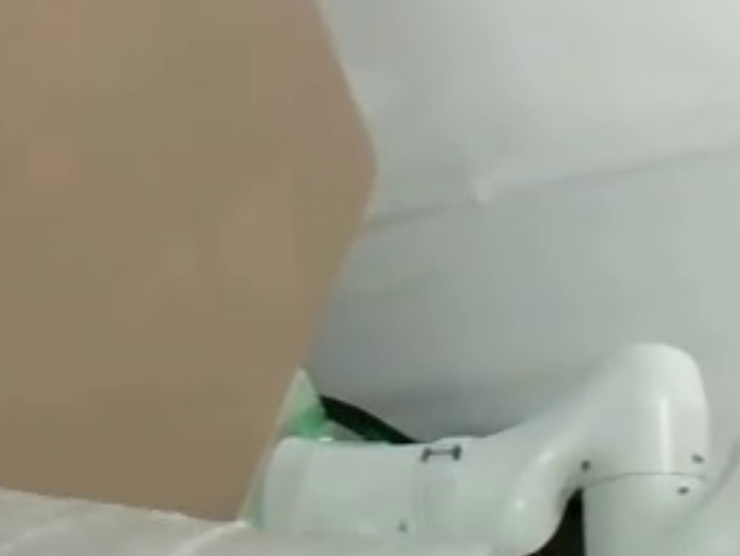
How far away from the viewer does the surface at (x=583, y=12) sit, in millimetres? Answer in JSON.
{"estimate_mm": 1006}

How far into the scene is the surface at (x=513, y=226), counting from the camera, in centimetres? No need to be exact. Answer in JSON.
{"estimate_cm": 118}

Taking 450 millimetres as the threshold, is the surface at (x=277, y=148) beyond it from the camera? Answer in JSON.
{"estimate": true}

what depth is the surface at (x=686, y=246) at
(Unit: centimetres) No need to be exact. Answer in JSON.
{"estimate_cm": 113}

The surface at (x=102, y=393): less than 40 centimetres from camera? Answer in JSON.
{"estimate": false}

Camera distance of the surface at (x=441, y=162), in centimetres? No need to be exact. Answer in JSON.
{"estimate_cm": 116}

